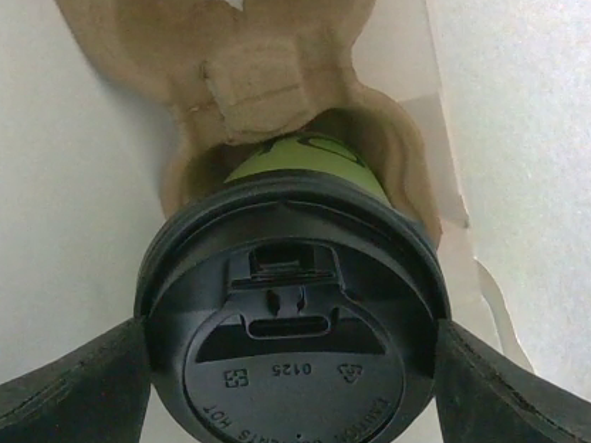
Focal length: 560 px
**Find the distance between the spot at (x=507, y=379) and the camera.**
0.096 meters

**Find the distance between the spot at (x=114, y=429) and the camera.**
0.117 meters

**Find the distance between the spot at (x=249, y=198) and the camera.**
0.138 meters

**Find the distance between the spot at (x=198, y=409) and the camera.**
0.141 meters

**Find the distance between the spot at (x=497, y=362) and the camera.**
0.107 meters

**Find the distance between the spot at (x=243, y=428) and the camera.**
0.144 meters

